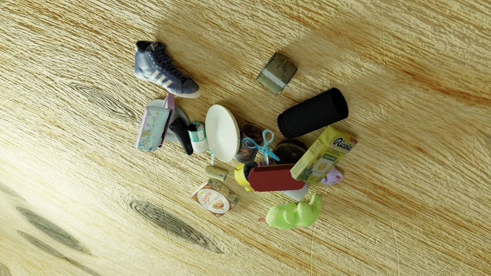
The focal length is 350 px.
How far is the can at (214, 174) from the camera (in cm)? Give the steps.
Edges: (204, 169), (226, 176)
True size across the view ≈ 8.3 cm
Apparent size = √((226 - 204)² + (176 - 169)²) = 23 px
Distance from the camera = focal length · true size / apparent size = 350 · 8.3 / 23 = 126.3 cm
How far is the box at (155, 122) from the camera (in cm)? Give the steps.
Edges: (167, 93), (148, 150)
True size across the view ≈ 19.8 cm
Apparent size = √((167 - 148)² + (150 - 93)²) = 60 px
Distance from the camera = focal length · true size / apparent size = 350 · 19.8 / 60 = 115.5 cm
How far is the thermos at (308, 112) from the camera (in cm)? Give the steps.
Edges: (279, 129), (345, 100)
True size across the view ≈ 19.9 cm
Apparent size = √((345 - 279)² + (129 - 100)²) = 72 px
Distance from the camera = focal length · true size / apparent size = 350 · 19.9 / 72 = 96.7 cm
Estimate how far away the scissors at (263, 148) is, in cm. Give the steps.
Edges: (265, 129), (276, 161)
True size across the view ≈ 10.2 cm
Apparent size = √((276 - 265)² + (161 - 129)²) = 34 px
Distance from the camera = focal length · true size / apparent size = 350 · 10.2 / 34 = 105.0 cm
